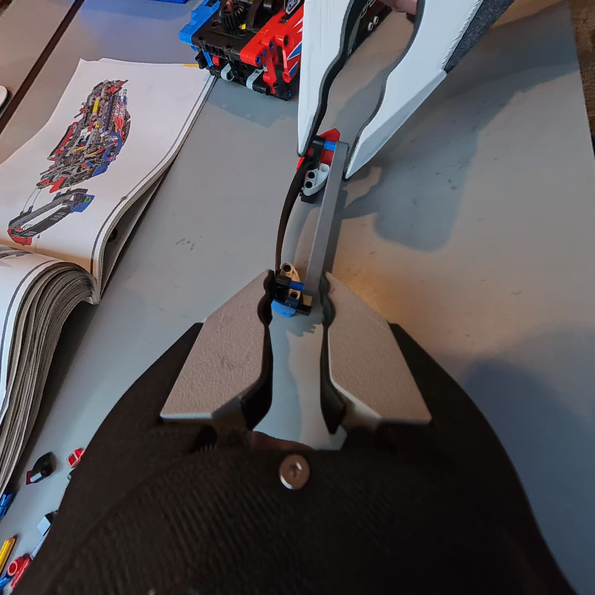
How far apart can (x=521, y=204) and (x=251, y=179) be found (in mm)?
194

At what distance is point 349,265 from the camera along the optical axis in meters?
0.171

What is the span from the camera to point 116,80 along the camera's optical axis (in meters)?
0.287

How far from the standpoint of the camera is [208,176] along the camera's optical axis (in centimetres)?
22.0

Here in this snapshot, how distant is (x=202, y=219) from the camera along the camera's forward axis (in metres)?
0.207

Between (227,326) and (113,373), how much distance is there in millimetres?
145

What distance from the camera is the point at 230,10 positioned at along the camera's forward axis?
0.626 feet

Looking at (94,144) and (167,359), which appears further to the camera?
(94,144)

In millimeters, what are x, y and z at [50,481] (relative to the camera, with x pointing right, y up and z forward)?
(-162, -121, 164)

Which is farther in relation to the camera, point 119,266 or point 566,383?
point 119,266

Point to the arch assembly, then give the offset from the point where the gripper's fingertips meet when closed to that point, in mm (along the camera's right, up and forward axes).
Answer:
(323, 212), offset (15, 34, -8)

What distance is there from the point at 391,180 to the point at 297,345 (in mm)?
138

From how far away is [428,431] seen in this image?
61 millimetres

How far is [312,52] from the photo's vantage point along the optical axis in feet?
0.411

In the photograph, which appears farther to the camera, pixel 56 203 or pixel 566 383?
pixel 56 203

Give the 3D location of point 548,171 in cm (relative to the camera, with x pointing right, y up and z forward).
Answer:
(16.6, 8.3, 16.4)

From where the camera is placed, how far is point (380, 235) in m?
0.174

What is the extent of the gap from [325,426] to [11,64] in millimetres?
618
